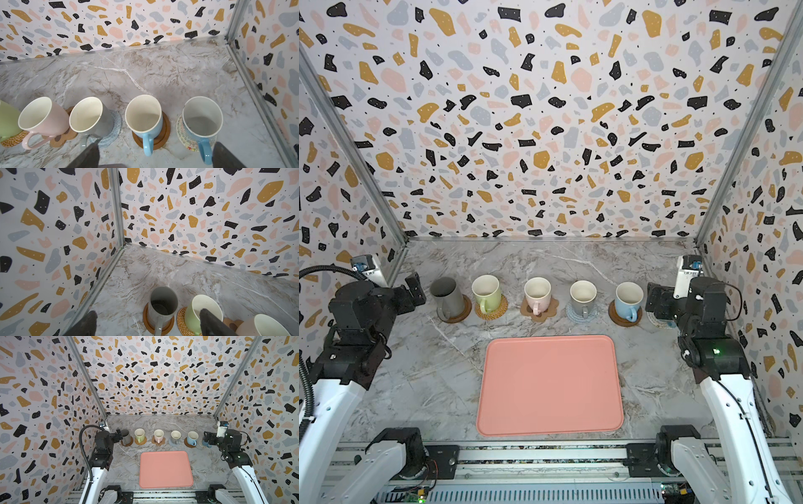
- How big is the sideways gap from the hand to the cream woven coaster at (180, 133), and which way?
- 2.8 inches to the right
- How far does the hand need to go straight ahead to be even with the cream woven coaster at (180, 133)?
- 7.5 inches
